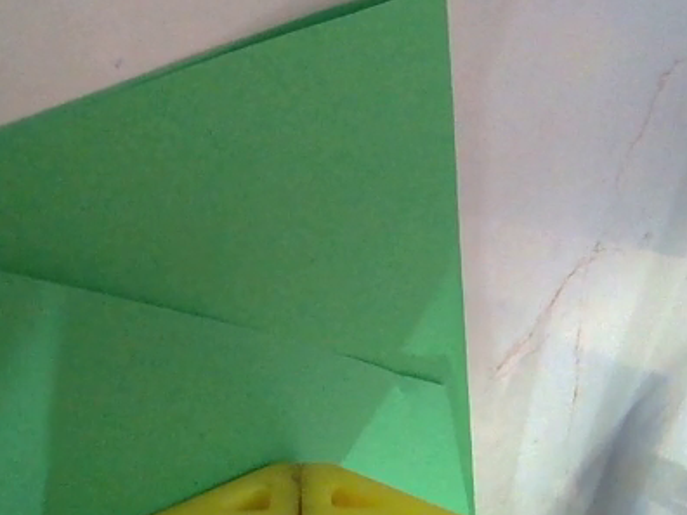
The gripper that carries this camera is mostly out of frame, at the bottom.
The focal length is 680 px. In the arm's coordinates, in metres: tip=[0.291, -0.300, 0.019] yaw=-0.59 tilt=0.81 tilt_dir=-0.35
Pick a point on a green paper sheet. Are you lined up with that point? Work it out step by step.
Green paper sheet: pixel (262, 184)
Going straight down, the gripper lands at: (296, 496)
Gap right in the picture ≈ -0.007 m
Gap up in the picture ≈ 0.045 m
Picture right, in the arm's axes = (cos(yaw), sin(yaw)) = (cos(-0.59), sin(-0.59)) = (0.831, -0.556)
Picture up, in the arm's axes = (-sin(yaw), cos(yaw)) = (0.556, 0.831)
Move = gap right × picture right + gap up × picture up = -0.007 × (0.831, -0.556) + 0.045 × (0.556, 0.831) = (0.019, 0.041) m
New position = tip + move = (0.291, -0.300) + (0.019, 0.041) = (0.310, -0.259) m
Distance to move = √(0.019² + 0.041²) = 0.045 m
Lined up (within 0.02 m)? 0.045 ≥ 0.02, so no
